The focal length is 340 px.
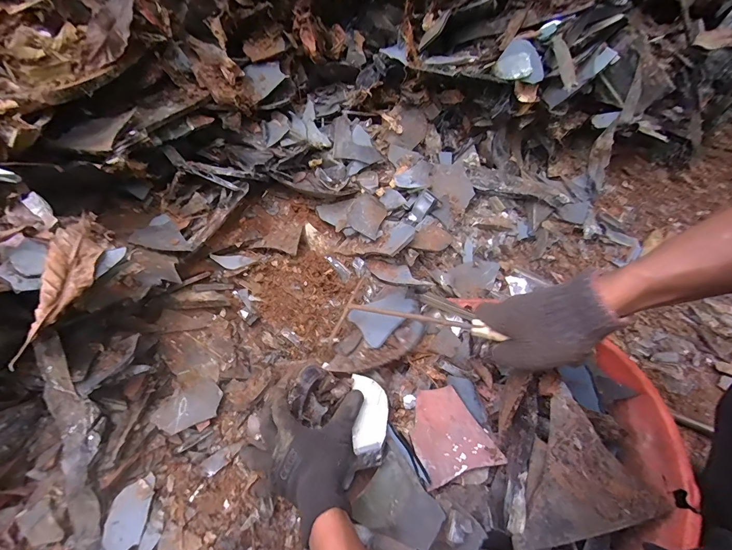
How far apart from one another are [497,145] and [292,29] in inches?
20.86

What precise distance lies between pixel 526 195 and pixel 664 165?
0.354 metres

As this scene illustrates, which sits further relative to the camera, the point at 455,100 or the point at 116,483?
the point at 455,100

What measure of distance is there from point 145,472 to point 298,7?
0.917 m

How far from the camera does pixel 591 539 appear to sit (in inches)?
13.65

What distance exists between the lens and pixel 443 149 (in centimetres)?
79.8

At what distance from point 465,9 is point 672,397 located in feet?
2.674

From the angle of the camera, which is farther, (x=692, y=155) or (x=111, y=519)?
(x=692, y=155)

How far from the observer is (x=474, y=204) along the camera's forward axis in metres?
0.769

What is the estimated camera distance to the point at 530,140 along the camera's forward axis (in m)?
0.804

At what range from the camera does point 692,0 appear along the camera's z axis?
642 mm

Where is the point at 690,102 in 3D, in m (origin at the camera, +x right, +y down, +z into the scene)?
(0.639, -0.339, 0.672)

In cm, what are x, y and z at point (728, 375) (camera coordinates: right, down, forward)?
(58.3, 16.1, 54.8)

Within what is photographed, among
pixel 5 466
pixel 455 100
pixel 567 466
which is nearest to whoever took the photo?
pixel 567 466

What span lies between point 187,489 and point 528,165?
0.901 m

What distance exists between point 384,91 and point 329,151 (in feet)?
0.797

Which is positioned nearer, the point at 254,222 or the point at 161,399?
the point at 161,399

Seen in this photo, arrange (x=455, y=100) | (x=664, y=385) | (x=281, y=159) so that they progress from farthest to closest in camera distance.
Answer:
1. (x=455, y=100)
2. (x=281, y=159)
3. (x=664, y=385)

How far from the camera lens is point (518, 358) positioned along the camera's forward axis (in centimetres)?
35.6

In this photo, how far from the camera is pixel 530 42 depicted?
0.636 metres

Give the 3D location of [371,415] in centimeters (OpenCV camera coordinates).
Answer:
(0.7, 19.0, 46.4)

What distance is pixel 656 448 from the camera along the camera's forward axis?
389 mm

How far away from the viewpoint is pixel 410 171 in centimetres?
76.4
